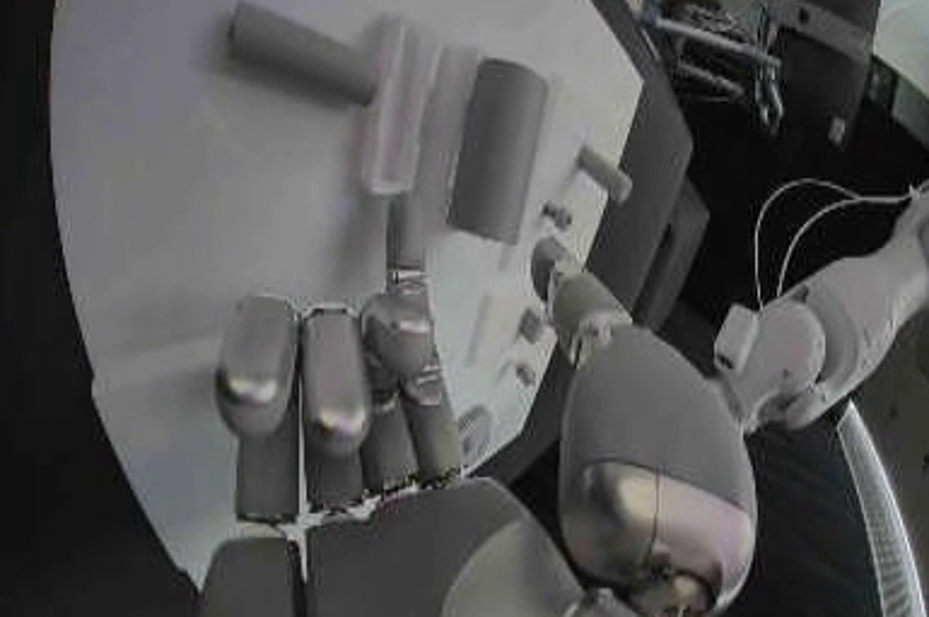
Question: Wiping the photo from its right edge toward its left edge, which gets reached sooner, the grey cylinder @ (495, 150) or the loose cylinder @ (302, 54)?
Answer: the grey cylinder

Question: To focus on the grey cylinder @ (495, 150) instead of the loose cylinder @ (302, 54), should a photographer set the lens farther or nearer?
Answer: farther

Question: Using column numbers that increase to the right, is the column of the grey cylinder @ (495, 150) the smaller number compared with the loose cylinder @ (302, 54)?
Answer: no

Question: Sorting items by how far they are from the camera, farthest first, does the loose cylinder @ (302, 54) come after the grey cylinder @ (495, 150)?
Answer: yes

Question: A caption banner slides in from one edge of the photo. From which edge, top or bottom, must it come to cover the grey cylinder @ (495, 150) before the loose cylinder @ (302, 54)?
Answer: bottom

